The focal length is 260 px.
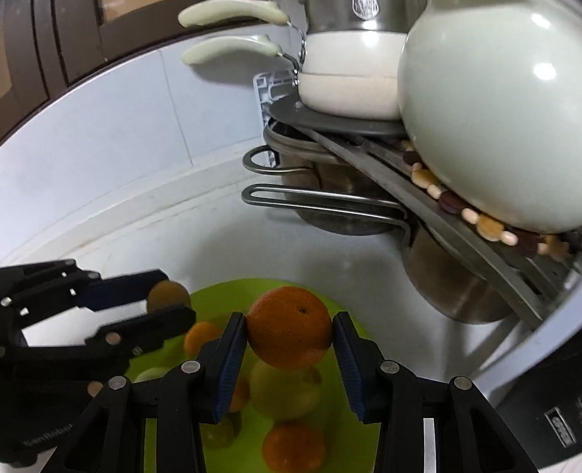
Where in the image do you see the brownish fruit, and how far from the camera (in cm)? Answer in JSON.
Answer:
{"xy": [166, 294], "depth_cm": 13.2}

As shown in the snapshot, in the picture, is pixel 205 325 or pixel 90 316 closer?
pixel 205 325

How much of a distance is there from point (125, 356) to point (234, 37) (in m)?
0.313

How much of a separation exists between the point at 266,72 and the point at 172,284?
302 mm

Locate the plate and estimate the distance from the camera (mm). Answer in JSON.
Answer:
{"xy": [352, 462], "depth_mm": 115}

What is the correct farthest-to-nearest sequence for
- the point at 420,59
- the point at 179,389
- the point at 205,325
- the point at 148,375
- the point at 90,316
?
the point at 90,316
the point at 205,325
the point at 148,375
the point at 420,59
the point at 179,389

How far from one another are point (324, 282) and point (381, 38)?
0.237 metres

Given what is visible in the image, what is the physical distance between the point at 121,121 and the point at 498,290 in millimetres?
439

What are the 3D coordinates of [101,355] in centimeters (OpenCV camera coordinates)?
(-7.5, 4.6, 7.3)

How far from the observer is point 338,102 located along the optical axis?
206 millimetres

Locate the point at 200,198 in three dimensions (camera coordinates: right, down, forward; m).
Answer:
(-0.144, -0.061, 0.392)

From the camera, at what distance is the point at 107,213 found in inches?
13.41

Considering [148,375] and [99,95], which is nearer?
[148,375]

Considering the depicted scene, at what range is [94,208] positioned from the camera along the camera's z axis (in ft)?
1.088

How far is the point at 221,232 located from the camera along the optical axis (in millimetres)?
324

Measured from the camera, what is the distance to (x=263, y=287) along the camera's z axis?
0.754 ft

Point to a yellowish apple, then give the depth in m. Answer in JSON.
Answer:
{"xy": [286, 392], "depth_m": 0.134}

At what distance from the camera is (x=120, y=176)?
0.332 metres

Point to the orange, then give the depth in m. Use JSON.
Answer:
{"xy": [289, 327], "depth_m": 0.103}

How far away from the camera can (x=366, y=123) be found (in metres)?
0.200

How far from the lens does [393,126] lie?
0.618 ft

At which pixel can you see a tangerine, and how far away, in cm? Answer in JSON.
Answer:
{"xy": [294, 448], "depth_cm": 11.2}
